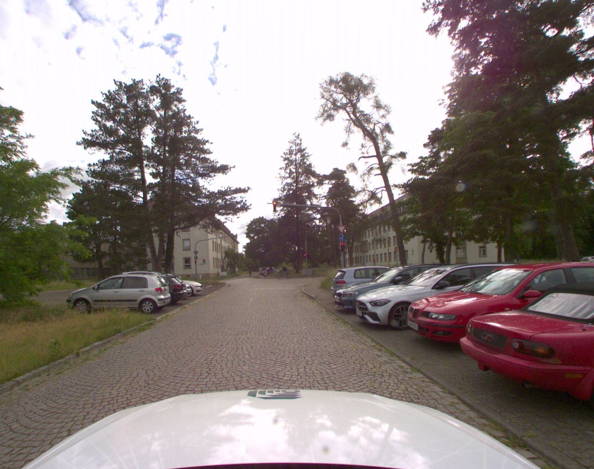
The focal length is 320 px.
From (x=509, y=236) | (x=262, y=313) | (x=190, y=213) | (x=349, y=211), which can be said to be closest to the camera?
(x=262, y=313)

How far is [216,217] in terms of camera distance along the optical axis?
33.9m

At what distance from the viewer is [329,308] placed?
12004 millimetres

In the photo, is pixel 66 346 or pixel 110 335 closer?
pixel 66 346

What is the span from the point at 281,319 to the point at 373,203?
23152 millimetres

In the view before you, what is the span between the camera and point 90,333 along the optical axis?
7.11 m

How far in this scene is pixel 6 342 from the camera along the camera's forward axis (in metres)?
6.66

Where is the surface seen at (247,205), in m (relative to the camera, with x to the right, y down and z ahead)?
(-4.99, -2.76, 31.56)

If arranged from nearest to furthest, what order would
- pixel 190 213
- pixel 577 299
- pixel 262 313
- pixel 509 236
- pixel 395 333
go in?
1. pixel 577 299
2. pixel 395 333
3. pixel 262 313
4. pixel 509 236
5. pixel 190 213

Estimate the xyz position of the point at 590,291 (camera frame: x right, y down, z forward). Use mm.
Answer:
(3322, 663, 3944)

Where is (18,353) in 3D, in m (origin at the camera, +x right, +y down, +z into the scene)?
(-5.31, 2.22, 5.51)

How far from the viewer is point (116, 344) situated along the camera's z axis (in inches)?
275

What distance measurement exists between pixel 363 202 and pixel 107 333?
87.7 feet

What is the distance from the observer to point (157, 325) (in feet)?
30.1

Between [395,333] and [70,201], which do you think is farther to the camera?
[70,201]

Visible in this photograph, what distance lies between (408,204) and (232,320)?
33379 millimetres

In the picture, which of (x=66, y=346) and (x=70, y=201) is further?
(x=70, y=201)

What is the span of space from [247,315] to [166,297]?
13.0 feet

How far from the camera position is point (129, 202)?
32519mm

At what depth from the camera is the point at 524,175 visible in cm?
1277

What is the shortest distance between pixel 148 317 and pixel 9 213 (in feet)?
17.7

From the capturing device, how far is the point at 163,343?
652 cm

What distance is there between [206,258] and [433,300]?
5706cm
